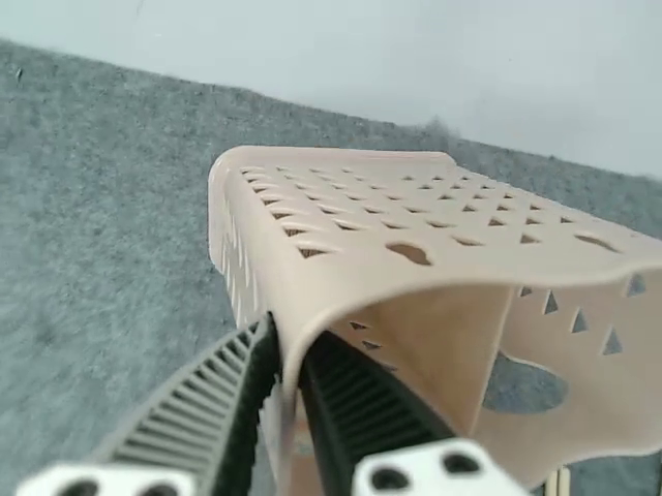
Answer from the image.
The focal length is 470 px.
The depth at pixel 57,211 is 28.5 cm.
Out of pixel 52,211 and pixel 604,186, closest to the camera is pixel 52,211.
Checking pixel 12,432 against pixel 314,66, the one with less depth is pixel 12,432.
Straight-line distance, pixel 12,432 to pixel 604,186: 39.5 cm.
The actual distance between pixel 372,90 and pixel 125,410 is close to 25.5 cm.
The estimated depth of pixel 372,90 from the camera is 33.2 cm.
Measured from the camera, pixel 125,410 is 24.5 cm away.
A straight line from pixel 314,66 to pixel 52,211 would be 19.2 cm long.
